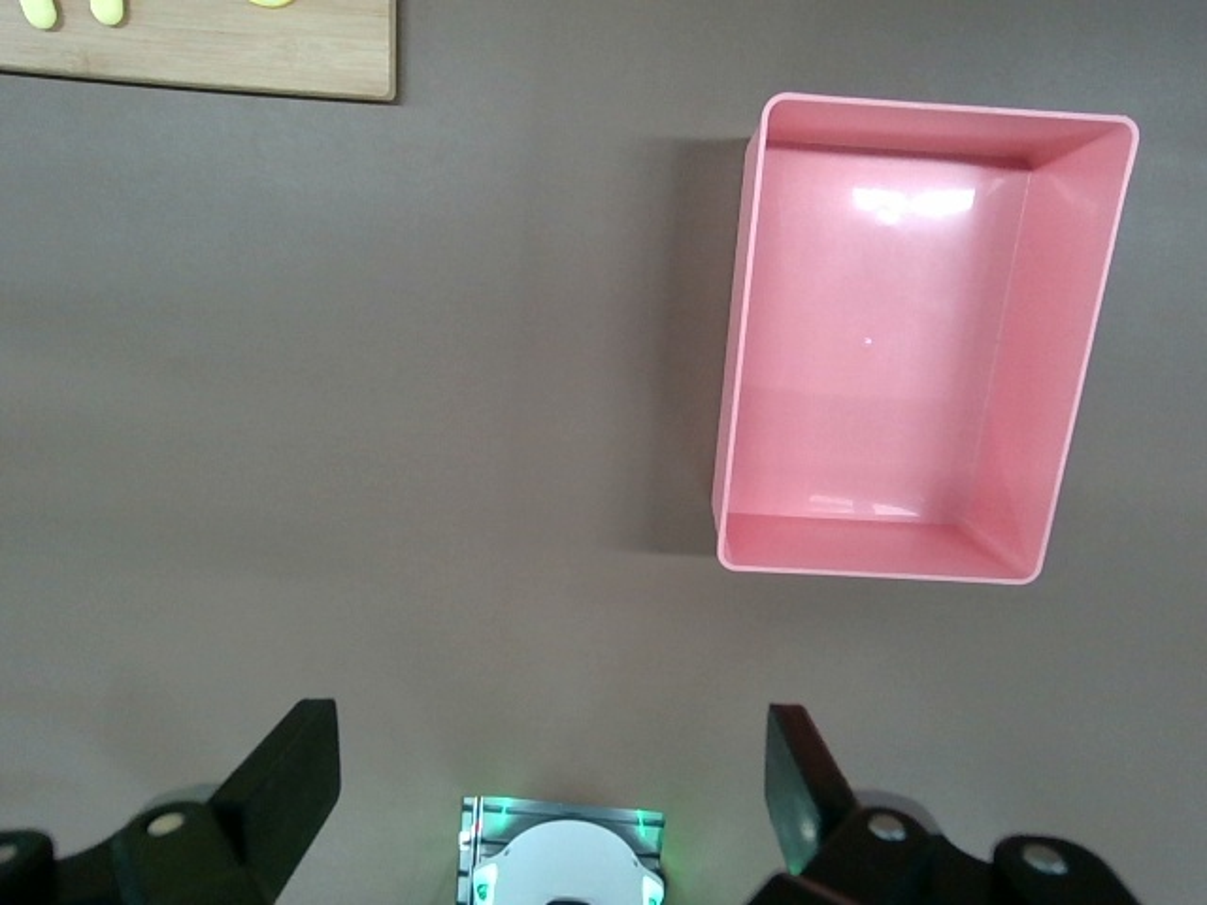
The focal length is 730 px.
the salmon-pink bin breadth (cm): 24.4
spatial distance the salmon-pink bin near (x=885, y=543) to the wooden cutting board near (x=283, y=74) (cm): 58.0
